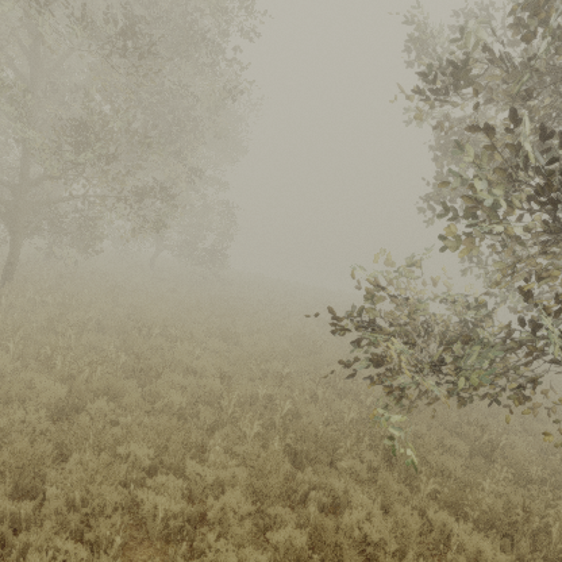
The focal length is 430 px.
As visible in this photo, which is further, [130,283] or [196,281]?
[196,281]

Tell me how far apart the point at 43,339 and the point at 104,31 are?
7.02 metres

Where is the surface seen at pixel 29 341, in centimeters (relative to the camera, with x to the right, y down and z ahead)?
(-564, 138, 952)

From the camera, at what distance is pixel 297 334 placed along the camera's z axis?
54.1ft

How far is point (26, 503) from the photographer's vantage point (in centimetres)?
474

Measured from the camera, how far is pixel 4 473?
4.92 meters

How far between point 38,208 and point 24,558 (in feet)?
45.7

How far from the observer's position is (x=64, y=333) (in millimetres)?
10269

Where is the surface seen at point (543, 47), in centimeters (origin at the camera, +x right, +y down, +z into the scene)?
(249, -219, 430)

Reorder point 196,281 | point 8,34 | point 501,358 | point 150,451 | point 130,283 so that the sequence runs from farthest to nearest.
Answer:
1. point 196,281
2. point 130,283
3. point 8,34
4. point 501,358
5. point 150,451

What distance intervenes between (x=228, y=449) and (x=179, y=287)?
1709 centimetres

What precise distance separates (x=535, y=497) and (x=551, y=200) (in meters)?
5.62

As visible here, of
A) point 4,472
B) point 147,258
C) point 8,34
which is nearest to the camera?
point 4,472

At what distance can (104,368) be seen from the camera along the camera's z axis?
8307mm

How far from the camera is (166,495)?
5.09 meters

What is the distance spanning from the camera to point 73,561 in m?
4.02

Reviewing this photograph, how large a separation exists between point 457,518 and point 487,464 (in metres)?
2.74

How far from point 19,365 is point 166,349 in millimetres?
3391

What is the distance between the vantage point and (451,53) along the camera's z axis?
6.45m

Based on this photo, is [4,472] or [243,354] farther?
[243,354]

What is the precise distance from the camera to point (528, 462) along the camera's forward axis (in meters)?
8.56

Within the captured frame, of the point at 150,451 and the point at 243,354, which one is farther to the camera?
the point at 243,354

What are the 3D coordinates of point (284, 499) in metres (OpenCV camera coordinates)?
(0.04, 2.96, 5.64)
